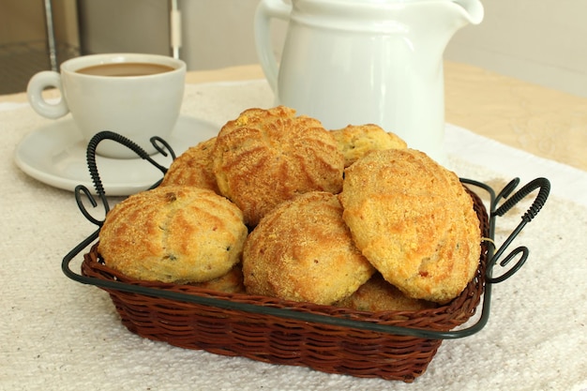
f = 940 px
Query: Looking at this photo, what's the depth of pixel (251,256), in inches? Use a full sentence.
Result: Pixel (251,256) sits 19.7 inches from the camera.
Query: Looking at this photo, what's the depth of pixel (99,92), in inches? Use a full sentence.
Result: Pixel (99,92) sits 28.9 inches from the camera.
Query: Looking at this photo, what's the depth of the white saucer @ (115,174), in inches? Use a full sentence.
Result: The white saucer @ (115,174) sits 28.1 inches from the camera.
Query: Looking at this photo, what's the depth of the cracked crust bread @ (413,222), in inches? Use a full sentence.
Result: The cracked crust bread @ (413,222) sits 19.0 inches from the camera.
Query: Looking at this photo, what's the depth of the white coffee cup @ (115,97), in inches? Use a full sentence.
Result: The white coffee cup @ (115,97) sits 29.1 inches from the camera.
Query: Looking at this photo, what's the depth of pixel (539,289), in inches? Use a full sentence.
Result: Pixel (539,289) sits 23.3 inches from the camera.
